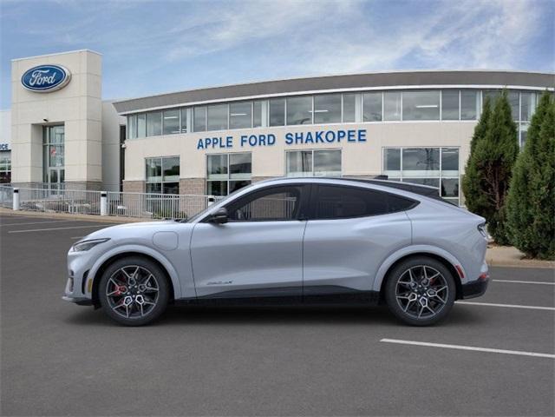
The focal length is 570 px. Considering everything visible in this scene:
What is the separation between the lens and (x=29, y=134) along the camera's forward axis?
36938mm

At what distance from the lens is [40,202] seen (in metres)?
29.3

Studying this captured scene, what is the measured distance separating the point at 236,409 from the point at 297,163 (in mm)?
23389

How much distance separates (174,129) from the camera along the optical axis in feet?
101

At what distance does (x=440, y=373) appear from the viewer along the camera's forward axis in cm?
452

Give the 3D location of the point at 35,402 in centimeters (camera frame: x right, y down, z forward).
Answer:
(-166, 133, 394)

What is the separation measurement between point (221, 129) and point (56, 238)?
14.0 m

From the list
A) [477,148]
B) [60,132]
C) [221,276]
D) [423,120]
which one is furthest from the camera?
[60,132]

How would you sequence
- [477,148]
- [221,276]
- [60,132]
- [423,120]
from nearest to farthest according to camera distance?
1. [221,276]
2. [477,148]
3. [423,120]
4. [60,132]

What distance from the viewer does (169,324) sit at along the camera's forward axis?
6250 millimetres

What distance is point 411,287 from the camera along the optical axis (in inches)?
241

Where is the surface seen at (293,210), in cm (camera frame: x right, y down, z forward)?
(18, 2, 628)

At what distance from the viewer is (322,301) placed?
20.1 ft

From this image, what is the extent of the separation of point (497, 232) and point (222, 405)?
12400 millimetres

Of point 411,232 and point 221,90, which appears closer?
point 411,232

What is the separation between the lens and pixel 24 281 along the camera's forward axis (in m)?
9.17

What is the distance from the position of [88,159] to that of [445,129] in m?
21.1

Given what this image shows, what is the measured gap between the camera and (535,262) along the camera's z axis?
37.7ft

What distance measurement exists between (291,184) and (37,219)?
2006cm

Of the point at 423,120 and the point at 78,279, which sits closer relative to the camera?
the point at 78,279

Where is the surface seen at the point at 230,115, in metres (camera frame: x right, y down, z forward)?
(-2.37, -4.63, 28.78)

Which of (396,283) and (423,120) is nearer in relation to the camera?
(396,283)

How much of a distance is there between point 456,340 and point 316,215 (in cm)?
190
